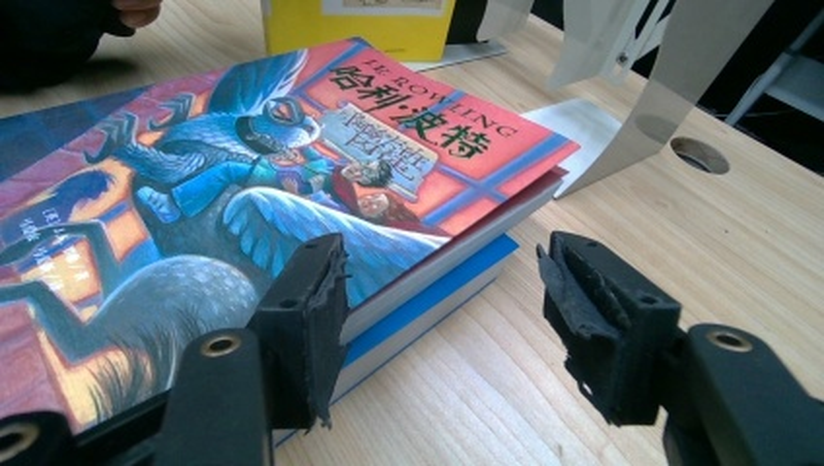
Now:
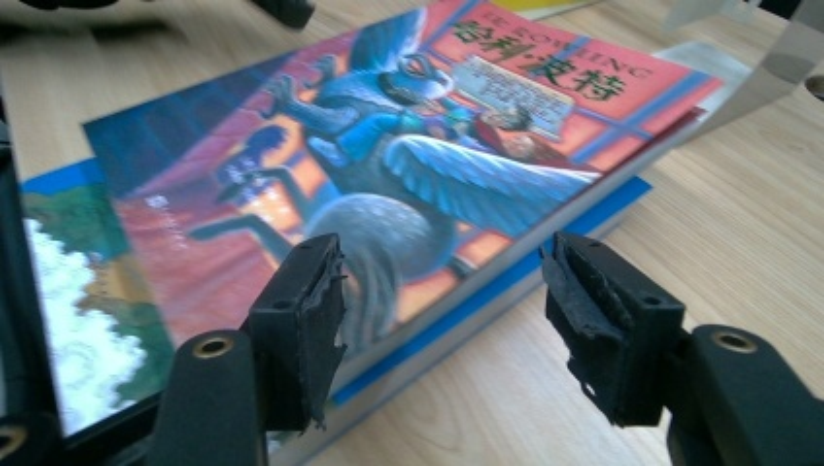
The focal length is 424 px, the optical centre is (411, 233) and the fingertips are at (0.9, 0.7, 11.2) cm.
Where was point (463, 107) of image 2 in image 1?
[325, 158]
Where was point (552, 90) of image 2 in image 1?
[419, 144]
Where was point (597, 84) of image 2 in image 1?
[464, 140]
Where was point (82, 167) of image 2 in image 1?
out of view
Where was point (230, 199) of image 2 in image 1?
[12, 260]
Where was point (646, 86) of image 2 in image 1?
[509, 145]
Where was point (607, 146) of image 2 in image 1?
[461, 208]
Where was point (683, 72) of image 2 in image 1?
[544, 134]
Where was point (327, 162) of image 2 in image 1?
[153, 216]
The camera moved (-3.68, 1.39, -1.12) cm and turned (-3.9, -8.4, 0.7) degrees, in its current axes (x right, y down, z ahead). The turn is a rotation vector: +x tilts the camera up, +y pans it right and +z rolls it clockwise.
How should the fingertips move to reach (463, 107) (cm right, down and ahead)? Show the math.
Same point in image 1: (325, 158)
Lens distortion: small
Corrected for the turn = (325, 158) rotated by (3.9, 8.4, -0.7) degrees = (386, 130)
Shift in x = 386 - 463 = -77 px
Pixels from centre = 386 - 411 = -25 px
Depth = (focal length · move right - pixels from centre · move ahead) / shift = (424 · (-3.68) - (-25) · (-1.12)) / (-77) = (-1560.32 - 28) / (-77) = -1588.32 / (-77) = 20.6 cm
Right of the camera = (x - centre x) · depth / focal length = (463 - 411) · 20.6 / 424 = 2.5 cm
Down from the camera = (y - centre y) · depth / focal length = (107 - 233) · 20.6 / 424 = -6.1 cm
Offset = (right, down, depth) - fingertips = (2.5, -6.1, 20.6) - (0.9, 0.7, 11.2) = (1.6, -6.8, 9.4) cm
Between the fingers? no
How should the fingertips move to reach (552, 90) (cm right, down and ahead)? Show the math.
Same point in image 1: (419, 144)
Lens distortion: small
Corrected for the turn = (419, 144) rotated by (3.9, 8.4, -0.7) degrees = (481, 111)
Shift in x = 481 - 552 = -71 px
Pixels from centre = 481 - 411 = 70 px
Depth = (focal length · move right - pixels from centre · move ahead) / shift = (424 · (-3.68) - 70 · (-1.12)) / (-71) = (-1560.32 - (-78.4)) / (-71) = -1481.92 / (-71) = 20.9 cm
Right of the camera = (x - centre x) · depth / focal length = (552 - 411) · 20.9 / 424 = 7.0 cm
Down from the camera = (y - centre y) · depth / focal length = (90 - 233) · 20.9 / 424 = -7.0 cm
Offset = (right, down, depth) - fingertips = (7.0, -7.0, 20.9) - (0.9, 0.7, 11.2) = (6.1, -7.7, 9.7) cm
Between the fingers? no
